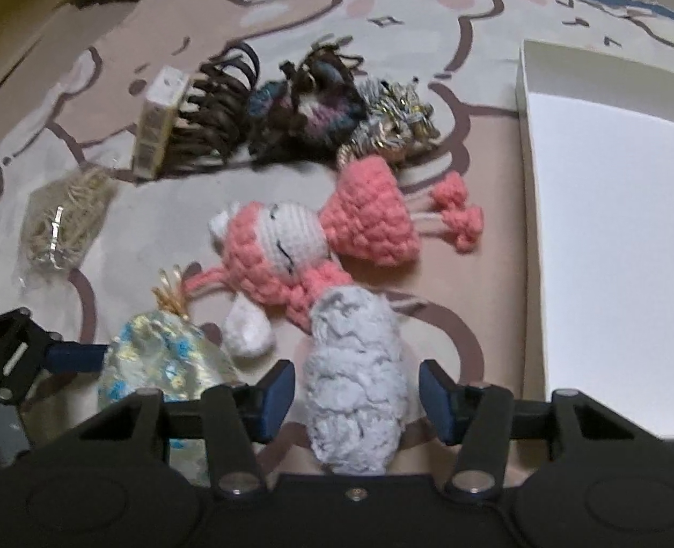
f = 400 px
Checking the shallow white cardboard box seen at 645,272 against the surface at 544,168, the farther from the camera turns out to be the surface at 544,168.
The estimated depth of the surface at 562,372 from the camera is 174 millimeters.
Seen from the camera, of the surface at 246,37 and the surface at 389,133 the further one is the surface at 246,37.
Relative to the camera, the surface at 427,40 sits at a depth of 323 millimeters.
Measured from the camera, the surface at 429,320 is 201 millimeters away.
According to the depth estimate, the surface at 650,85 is 223 millimeters from the camera.
